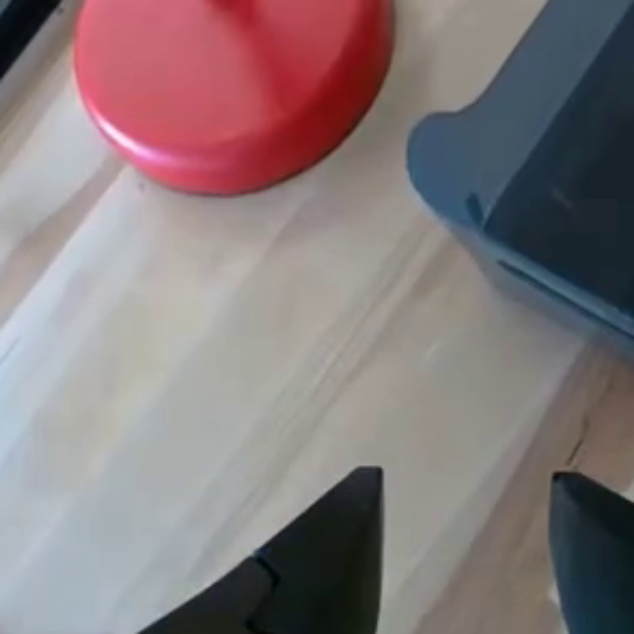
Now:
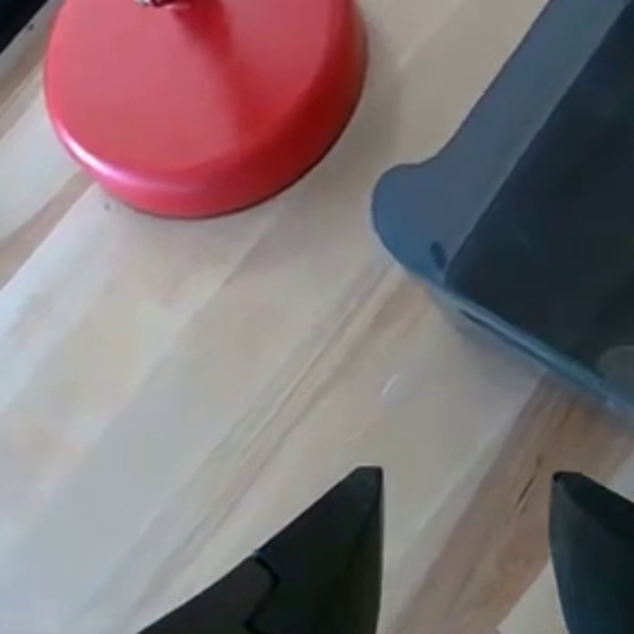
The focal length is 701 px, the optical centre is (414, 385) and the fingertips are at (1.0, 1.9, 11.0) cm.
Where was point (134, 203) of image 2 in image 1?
[168, 182]
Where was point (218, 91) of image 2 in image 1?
[248, 63]
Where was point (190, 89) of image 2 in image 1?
[220, 62]
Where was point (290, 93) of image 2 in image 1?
[320, 62]
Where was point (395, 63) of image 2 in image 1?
[426, 23]
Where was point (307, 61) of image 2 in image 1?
[336, 26]
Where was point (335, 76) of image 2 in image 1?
[365, 41]
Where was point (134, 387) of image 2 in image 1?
[177, 364]
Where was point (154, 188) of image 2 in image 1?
[187, 166]
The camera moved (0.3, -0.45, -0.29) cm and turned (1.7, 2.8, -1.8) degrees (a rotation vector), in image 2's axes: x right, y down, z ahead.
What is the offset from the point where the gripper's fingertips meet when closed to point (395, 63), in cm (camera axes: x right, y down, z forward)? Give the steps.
In image 1: (426, 23)
Lens distortion: small, but the point shifts too little to triangulate reliably
Depth by eye ~ 31.4 cm
Right of the camera = (x - centre x) * depth / focal length = (395 - 414) * 31.4 / 701 = -0.9 cm
Down from the camera = (y - centre y) * depth / focal length = (63 - 385) * 31.4 / 701 = -14.4 cm
From the fingertips = (right, down, depth) - fingertips = (-0.9, -14.4, 31.4) - (1.0, 1.9, 11.0) = (-1.9, -16.3, 20.4) cm
Between the fingers? no
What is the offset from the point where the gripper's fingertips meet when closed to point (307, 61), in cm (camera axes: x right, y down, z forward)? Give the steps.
In image 1: (336, 26)
Lens distortion: small
Without the rotation = (336, 26) rotated by (-1.7, -2.8, 1.8) degrees = (313, 47)
Shift in y = 47 - 61 = -14 px
Pixels from centre = 47 - 385 = -338 px
Depth = (focal length * move down - pixels from centre * move ahead) / shift = (701 * (-0.45) - (-338) * (-0.29)) / (-14) = (-315.45 - 98.02) / (-14) = -413.47 / (-14) = 29.5 cm
Right of the camera ~ -4.5 cm
Down from the camera ~ -13.8 cm
From the fingertips = (right, down, depth) - fingertips = (-4.5, -13.8, 29.5) - (1.0, 1.9, 11.0) = (-5.5, -15.7, 18.5) cm
Between the fingers? no
